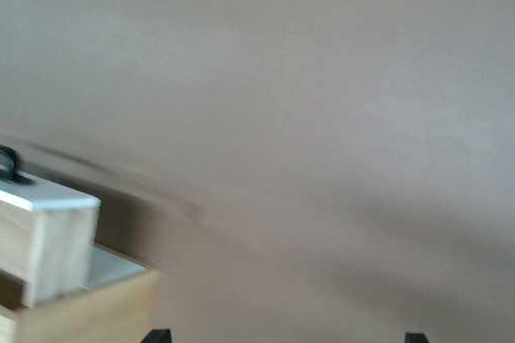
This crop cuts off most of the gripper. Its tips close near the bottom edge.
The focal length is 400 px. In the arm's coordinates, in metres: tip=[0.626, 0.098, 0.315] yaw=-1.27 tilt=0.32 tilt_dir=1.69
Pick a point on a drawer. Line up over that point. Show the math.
Drawer: pixel (40, 231)
Where the gripper would land: (389, 232)
Offset right in the picture ≈ -0.324 m
Offset up in the picture ≈ 0.015 m
Picture right, in the arm's axes = (cos(yaw), sin(yaw)) = (cos(-1.27), sin(-1.27)) = (0.296, -0.955)
Picture up, in the arm's axes = (-sin(yaw), cos(yaw)) = (0.955, 0.296)
Move = offset right × picture right + offset up × picture up = -0.324 × (0.296, -0.955) + 0.015 × (0.955, 0.296) = (-0.082, 0.314) m
New position = tip + move = (0.626, 0.098) + (-0.082, 0.314) = (0.544, 0.412) m
Distance to move = √((-0.082)² + 0.314²) = 0.325 m
Already lined up (within 0.02 m)? 0.325 ≥ 0.02, so no
